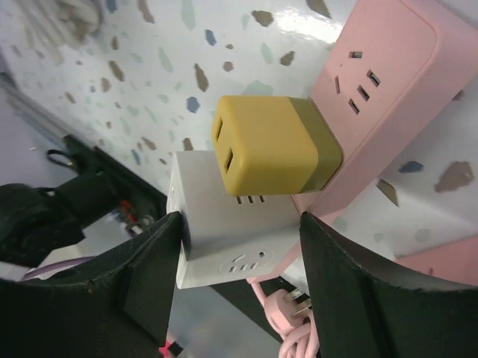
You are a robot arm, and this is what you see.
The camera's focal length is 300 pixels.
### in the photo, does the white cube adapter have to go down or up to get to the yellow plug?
Up

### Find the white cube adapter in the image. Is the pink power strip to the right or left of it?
Right

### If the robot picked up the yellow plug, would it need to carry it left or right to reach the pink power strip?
Right

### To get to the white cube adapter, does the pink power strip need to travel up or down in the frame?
Down

